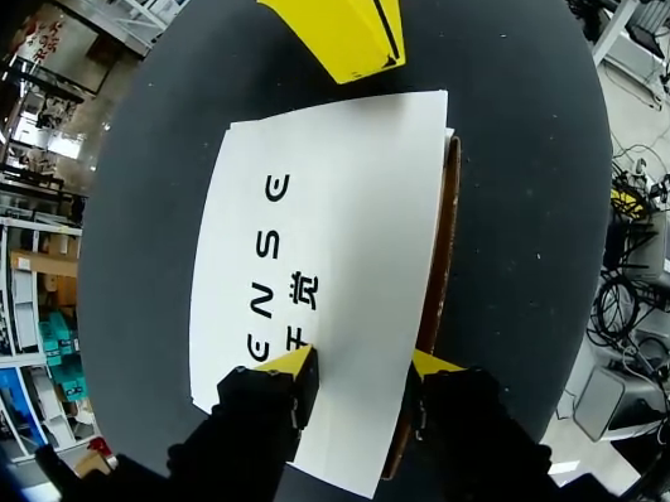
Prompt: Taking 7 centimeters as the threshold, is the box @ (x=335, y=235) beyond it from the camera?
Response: yes

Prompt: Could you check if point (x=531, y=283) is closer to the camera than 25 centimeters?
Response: yes

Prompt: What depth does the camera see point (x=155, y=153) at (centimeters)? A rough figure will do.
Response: 24 centimeters

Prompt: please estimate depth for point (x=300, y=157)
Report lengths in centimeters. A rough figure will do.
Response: 12 centimeters

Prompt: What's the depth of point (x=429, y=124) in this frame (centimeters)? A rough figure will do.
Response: 9 centimeters

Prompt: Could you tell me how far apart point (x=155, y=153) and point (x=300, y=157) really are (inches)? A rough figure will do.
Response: 9 inches

